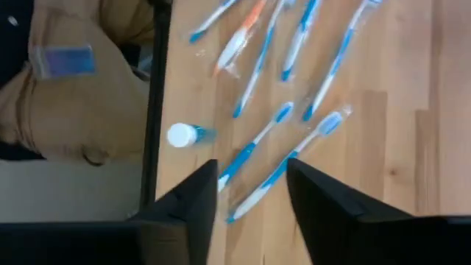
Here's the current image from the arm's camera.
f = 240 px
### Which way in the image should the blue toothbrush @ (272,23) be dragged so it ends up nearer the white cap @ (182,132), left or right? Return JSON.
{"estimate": "left"}

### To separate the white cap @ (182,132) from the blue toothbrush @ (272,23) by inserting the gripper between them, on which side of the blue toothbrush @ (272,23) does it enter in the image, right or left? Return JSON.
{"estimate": "left"}

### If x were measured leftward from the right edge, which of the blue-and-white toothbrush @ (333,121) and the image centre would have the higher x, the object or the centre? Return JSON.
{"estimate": "the centre"}

